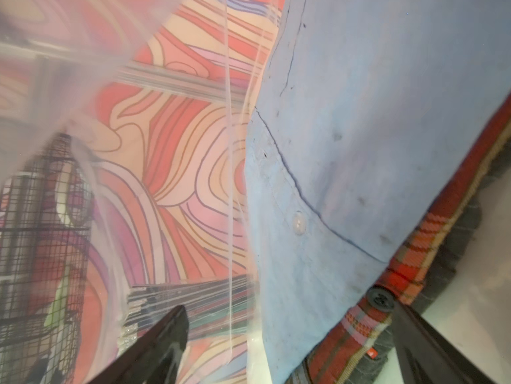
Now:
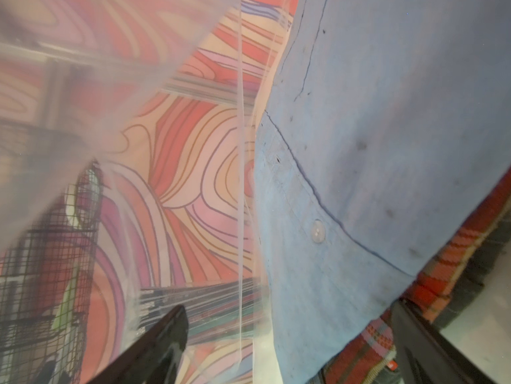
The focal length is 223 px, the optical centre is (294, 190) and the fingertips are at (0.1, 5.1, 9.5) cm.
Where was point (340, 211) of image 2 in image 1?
[318, 202]
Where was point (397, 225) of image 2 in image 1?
[368, 212]
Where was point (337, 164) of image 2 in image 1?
[316, 156]
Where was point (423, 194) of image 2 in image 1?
[391, 180]
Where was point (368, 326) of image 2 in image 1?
[346, 314]
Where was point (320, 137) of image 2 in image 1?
[300, 129]
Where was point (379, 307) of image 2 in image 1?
[355, 294]
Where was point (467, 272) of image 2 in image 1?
[438, 258]
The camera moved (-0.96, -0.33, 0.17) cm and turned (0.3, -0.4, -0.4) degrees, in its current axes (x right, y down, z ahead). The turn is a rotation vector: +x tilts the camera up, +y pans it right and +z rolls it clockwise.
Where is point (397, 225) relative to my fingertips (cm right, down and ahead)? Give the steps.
In image 1: (368, 212)
Lens distortion: small
With the camera's turn undone = (368, 212) rotated by (-0.3, 0.4, 0.4) degrees = (370, 214)
Disparity in x = 370 − 397 = -27 px
Pixels from centre = 370 − 294 = 76 px
Depth = (focal length × move right − pixels from centre × move ahead) / disparity = (223 × (-0.96) − 76 × 0.17) / (-27) = (-214.08 − 12.92) / (-27) = -227 / (-27) = 8.4 cm
Right of the camera = (x − centre x) × depth / focal length = (397 − 294) × 8.4 / 223 = 3.9 cm
Down from the camera = (y − centre y) × depth / focal length = (225 − 190) × 8.4 / 223 = 1.3 cm
Offset = (right, down, depth) − fingertips = (3.9, 1.3, 8.4) − (0.1, 5.1, 9.5) = (3.8, -3.8, -1.1) cm
Between the fingers? no
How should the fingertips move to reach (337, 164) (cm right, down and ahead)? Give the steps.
In image 1: (316, 156)
Lens distortion: small
With the camera's turn undone = (316, 156) rotated by (-0.3, 0.4, 0.4) degrees = (318, 157)
Disparity in x = 318 − 337 = -19 px
Pixels from centre = 318 − 294 = 24 px
Depth = (focal length × move right − pixels from centre × move ahead) / disparity = (223 × (-0.96) − 24 × 0.17) / (-19) = (-214.08 − 4.08) / (-19) = -218.16 / (-19) = 11.5 cm
Right of the camera ≈ 2.3 cm
Down from the camera ≈ -1.2 cm
Offset = (right, down, depth) − fingertips = (2.3, -1.2, 11.5) − (0.1, 5.1, 9.5) = (2.2, -6.3, 2.0) cm
Between the fingers? no
